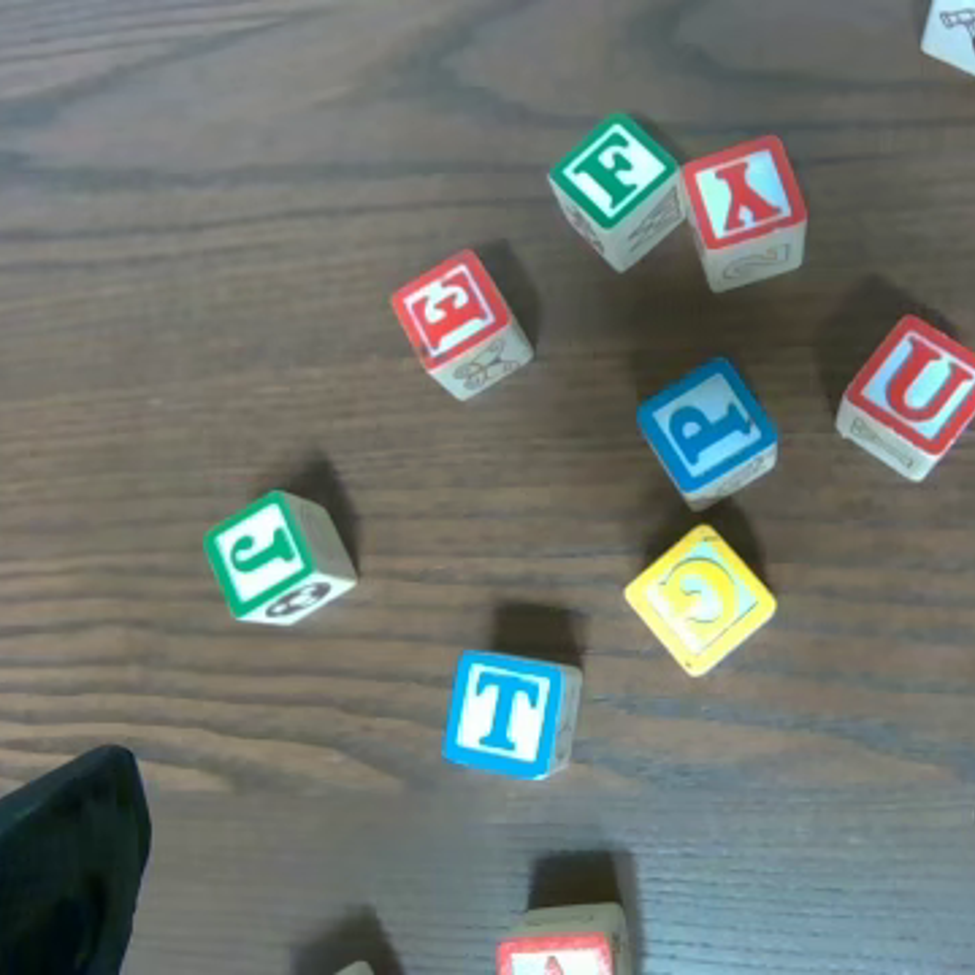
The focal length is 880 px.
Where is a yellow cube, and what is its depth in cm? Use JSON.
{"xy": [702, 599], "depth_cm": 23.3}
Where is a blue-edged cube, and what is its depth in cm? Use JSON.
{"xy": [708, 429], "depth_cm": 24.2}
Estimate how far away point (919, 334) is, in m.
0.235
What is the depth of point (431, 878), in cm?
26.4
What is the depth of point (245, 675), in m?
0.290
